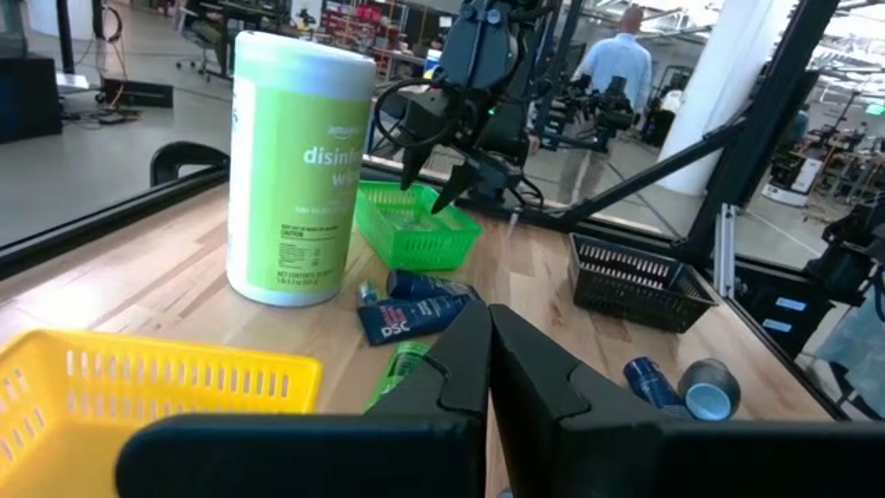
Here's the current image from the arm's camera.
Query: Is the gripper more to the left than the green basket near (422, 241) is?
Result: no
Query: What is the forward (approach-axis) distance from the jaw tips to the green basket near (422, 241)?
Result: about 37.6 cm
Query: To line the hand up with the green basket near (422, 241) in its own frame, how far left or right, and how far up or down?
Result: 3.7 cm left; 10.2 cm down
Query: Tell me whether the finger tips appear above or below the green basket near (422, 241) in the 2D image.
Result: below
